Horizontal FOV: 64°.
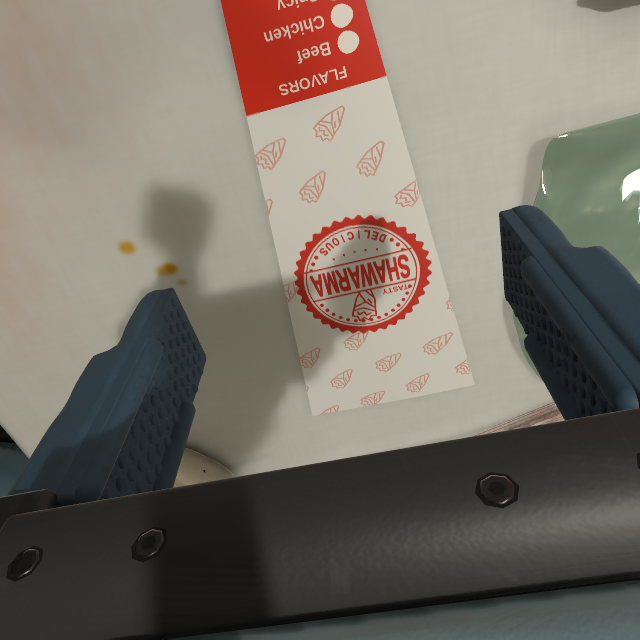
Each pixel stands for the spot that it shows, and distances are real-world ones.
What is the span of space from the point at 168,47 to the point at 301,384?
202mm

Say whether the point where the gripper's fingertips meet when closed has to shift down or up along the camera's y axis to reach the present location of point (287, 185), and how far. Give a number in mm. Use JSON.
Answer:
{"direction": "up", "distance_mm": 59}

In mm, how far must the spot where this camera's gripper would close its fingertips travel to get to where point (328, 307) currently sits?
143

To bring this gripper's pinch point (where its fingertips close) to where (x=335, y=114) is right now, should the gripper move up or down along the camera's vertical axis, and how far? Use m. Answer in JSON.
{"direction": "up", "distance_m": 0.087}

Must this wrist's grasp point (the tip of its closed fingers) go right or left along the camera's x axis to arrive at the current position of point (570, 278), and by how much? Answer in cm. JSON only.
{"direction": "right", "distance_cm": 4.6}

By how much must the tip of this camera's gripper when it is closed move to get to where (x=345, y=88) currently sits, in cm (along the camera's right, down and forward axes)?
(0.6, -9.6, 7.8)

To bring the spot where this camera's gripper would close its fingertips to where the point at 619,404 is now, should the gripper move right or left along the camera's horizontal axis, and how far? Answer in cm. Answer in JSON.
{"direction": "right", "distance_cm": 4.1}

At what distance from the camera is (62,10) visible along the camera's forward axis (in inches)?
8.57

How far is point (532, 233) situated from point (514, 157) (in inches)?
5.75

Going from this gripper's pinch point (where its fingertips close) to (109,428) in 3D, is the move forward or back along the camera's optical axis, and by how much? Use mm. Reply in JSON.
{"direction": "back", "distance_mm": 49}

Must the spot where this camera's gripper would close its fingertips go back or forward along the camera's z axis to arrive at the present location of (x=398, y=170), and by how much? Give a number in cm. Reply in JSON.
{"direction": "forward", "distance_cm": 10.0}

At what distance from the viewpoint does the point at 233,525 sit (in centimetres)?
6.4

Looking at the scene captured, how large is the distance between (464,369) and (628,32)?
0.190 m

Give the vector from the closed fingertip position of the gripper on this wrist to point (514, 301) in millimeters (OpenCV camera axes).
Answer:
(47, 4, -14)

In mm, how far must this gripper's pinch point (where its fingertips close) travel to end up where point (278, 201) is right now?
123

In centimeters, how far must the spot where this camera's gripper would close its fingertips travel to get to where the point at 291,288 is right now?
13.9

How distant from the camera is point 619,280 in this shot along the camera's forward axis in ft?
0.328

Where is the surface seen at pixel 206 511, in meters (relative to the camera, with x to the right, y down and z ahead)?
(-0.015, 0.025, 0.067)

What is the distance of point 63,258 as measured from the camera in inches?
11.13

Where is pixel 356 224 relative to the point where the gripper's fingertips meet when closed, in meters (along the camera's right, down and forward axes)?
(0.013, -0.041, 0.115)
